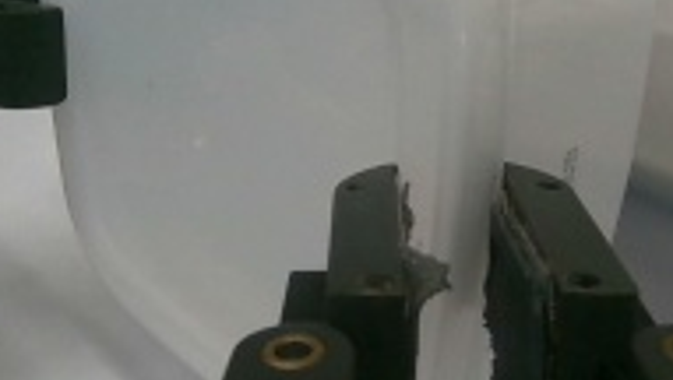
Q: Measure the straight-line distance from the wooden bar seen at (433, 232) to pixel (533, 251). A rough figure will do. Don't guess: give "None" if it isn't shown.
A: None
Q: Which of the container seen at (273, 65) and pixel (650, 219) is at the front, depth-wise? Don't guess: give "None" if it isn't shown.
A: The container seen at (273, 65)
